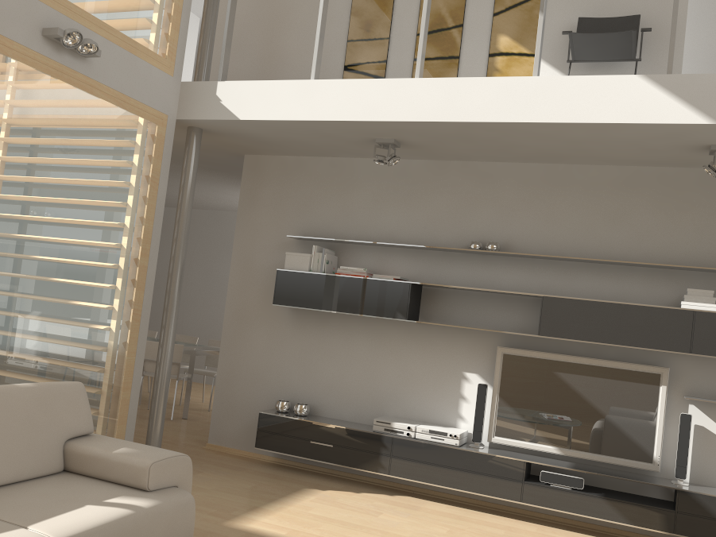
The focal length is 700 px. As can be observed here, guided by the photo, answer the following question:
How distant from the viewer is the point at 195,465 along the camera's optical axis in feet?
18.6

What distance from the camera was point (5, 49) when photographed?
4061mm

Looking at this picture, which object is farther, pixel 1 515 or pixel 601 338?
pixel 601 338

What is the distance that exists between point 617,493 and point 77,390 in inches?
144

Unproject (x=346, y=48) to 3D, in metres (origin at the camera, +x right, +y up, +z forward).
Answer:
(-0.10, 1.94, 6.25)

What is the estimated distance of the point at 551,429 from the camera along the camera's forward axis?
5.19 metres

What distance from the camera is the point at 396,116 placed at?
15.8ft

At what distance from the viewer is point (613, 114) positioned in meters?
4.28

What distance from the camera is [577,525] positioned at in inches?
202

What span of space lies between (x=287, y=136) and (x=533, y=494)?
3.28m

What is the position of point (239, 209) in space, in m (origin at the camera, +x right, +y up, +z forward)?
(-1.09, 0.54, 6.50)

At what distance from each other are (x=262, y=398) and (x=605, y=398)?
9.46ft

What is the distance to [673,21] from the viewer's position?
425 centimetres

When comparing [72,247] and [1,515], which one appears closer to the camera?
[1,515]

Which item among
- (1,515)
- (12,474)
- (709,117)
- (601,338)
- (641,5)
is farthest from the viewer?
(641,5)

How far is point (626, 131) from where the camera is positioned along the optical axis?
441 cm

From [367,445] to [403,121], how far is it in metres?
2.49

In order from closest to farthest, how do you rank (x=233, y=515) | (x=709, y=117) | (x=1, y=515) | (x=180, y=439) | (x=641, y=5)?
(x=1, y=515)
(x=709, y=117)
(x=233, y=515)
(x=641, y=5)
(x=180, y=439)

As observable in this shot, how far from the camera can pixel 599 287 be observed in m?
5.25

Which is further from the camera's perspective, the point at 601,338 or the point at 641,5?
the point at 641,5

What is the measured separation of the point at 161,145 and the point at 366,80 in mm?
1658

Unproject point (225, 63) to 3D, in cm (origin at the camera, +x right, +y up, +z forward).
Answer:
(-103, 159, 548)

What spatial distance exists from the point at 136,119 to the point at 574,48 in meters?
3.22
